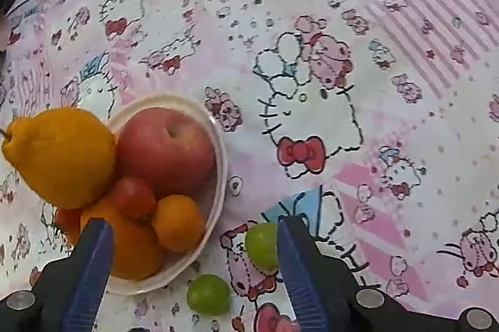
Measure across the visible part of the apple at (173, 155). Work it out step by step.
Actual size: about 8.2 cm
Edges: (122, 128), (210, 176)
Apparent size = sqrt((210 - 122)^2 + (176 - 128)^2) = 100 px
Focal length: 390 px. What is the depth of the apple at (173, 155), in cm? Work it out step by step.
Distance from the camera = focal length * actual size / apparent size = 390 * 8.2 / 100 = 32.0 cm
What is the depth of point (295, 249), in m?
0.101
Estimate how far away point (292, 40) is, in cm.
33.6
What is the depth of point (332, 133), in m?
0.283
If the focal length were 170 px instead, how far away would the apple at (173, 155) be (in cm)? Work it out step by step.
Distance from the camera = focal length * actual size / apparent size = 170 * 8.2 / 100 = 13.9 cm
